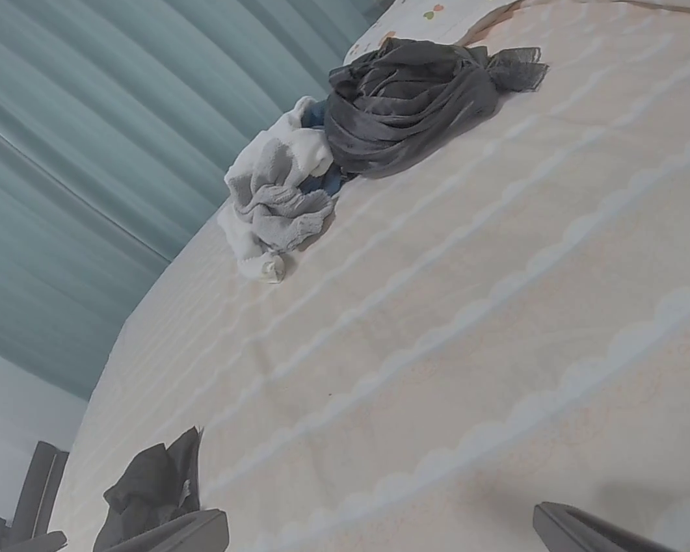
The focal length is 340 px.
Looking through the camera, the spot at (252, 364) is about 0.347 metres away.
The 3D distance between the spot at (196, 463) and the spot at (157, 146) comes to 1.616 metres.
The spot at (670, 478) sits 0.077 metres from the camera.
